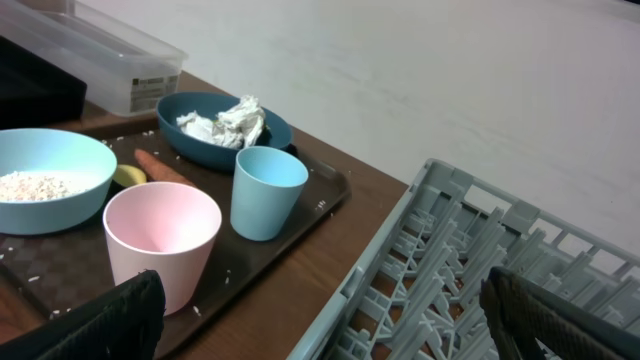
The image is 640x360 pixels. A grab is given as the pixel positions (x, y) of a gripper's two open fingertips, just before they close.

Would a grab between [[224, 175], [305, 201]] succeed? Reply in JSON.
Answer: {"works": true}

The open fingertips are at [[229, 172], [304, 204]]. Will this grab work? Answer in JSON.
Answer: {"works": true}

